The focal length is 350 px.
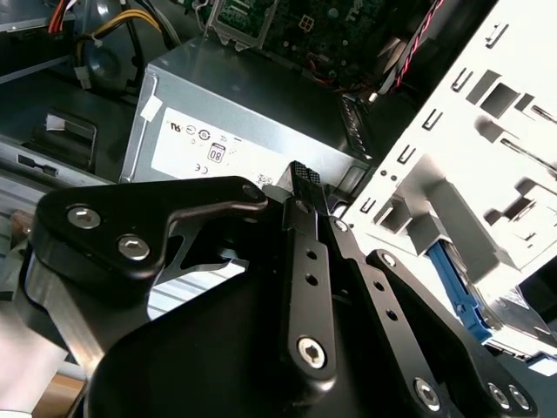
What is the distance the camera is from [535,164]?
1.202ft

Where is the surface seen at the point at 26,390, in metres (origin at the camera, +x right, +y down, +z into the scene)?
(-0.271, 0.198, 0.369)

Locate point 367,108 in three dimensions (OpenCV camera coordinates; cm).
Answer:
(8.0, -8.7, 30.3)

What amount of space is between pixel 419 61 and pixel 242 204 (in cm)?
13.3

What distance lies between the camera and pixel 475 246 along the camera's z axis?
29.9 cm

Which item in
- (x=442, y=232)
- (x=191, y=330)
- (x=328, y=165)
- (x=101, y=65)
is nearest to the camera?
(x=191, y=330)

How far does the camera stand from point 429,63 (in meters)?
0.176

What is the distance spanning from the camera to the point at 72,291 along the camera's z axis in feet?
0.225

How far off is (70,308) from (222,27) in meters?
0.267

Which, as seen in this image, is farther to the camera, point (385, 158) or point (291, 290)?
point (385, 158)

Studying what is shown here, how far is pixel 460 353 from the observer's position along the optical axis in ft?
0.283

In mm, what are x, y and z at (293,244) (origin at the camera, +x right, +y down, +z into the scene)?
(5, 10, 94)

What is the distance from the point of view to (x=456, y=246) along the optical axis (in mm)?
323

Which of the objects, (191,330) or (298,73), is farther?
(298,73)

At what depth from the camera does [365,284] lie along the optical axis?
9.1 cm

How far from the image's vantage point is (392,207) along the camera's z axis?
1.184 ft

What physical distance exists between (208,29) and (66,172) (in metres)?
0.158

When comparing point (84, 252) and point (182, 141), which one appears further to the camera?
point (182, 141)

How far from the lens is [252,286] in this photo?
0.085m

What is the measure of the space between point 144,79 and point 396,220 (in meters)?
0.293

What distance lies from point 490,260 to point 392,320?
9.38 inches

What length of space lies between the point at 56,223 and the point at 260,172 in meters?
0.153

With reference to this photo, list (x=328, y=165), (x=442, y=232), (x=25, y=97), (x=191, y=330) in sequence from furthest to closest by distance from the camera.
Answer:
(x=442, y=232)
(x=25, y=97)
(x=328, y=165)
(x=191, y=330)
